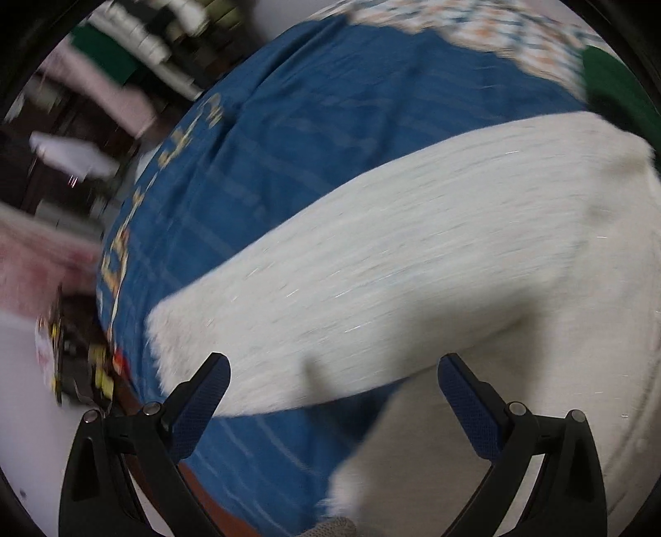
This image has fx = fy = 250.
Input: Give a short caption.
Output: Gripper above a white knit garment
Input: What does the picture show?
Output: A gripper's two dark jaws are held over a fuzzy white knitted garment lying on blue fabric, with clutter and clothes in the background.
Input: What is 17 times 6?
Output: 102
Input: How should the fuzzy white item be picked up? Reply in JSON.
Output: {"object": "fuzzy white garment", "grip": "pinch a fold of the fabric", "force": "gentle", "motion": "lift slowly", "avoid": "snagging the knit"}
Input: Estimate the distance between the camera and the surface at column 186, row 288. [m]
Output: 0.225 meters
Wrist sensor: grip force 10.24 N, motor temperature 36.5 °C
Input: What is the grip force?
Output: The grip force is 10.24 N.
